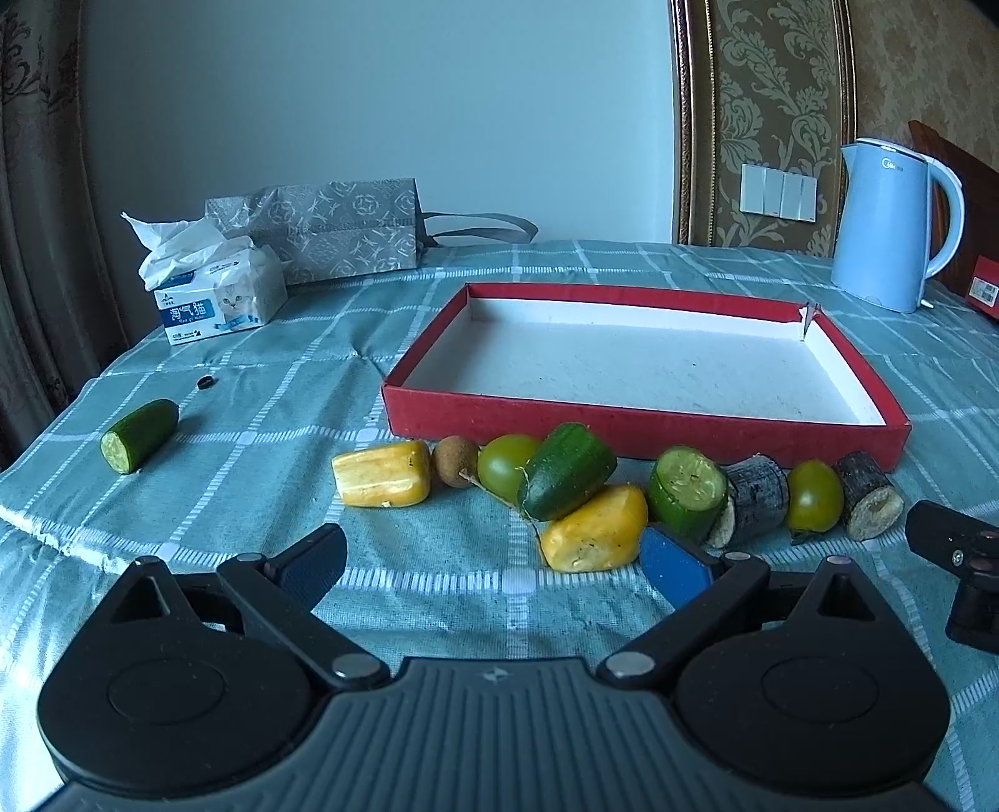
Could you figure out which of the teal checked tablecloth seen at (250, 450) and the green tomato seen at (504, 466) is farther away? the teal checked tablecloth
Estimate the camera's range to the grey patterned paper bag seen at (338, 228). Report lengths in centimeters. 52.7 cm
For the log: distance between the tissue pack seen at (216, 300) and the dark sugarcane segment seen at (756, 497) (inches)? 19.5 in
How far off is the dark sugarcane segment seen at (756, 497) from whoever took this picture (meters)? 0.173 m
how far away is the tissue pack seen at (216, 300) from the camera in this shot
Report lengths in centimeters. 41.7 cm
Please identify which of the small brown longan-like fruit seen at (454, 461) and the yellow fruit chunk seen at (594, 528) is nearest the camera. the yellow fruit chunk
